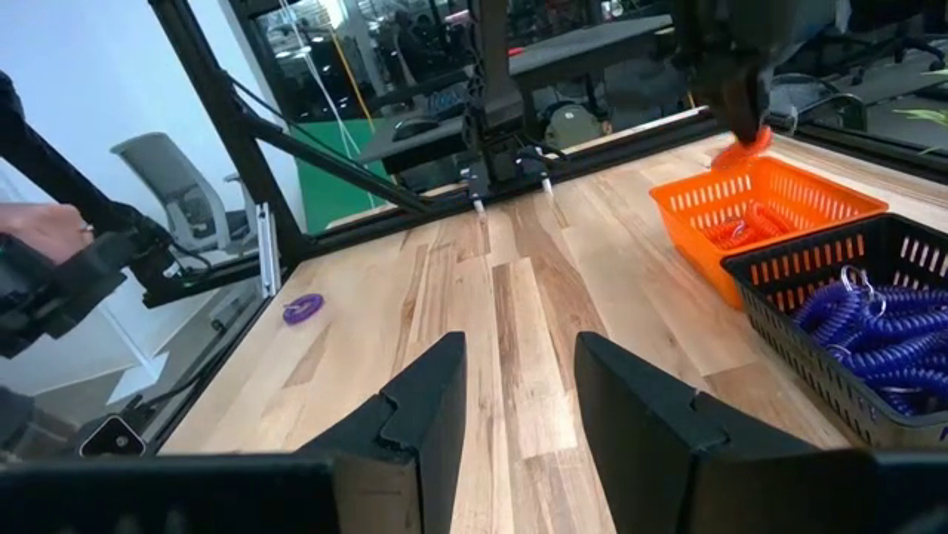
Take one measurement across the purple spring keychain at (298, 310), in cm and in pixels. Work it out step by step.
Real size: about 4.9 cm
Edge pixels: (285, 319), (320, 297)
Apparent size = sqrt((320 - 285)^2 + (319 - 297)^2) = 41 px
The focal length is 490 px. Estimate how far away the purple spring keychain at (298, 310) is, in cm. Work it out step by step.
Distance from the camera = focal length * real size / apparent size = 490 * 4.9 / 41 = 58.6 cm
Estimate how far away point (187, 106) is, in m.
2.870
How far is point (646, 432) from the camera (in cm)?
7.2
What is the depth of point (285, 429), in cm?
39.3
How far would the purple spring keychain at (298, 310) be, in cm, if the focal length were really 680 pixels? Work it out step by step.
Distance from the camera = focal length * real size / apparent size = 680 * 4.9 / 41 = 81.3 cm
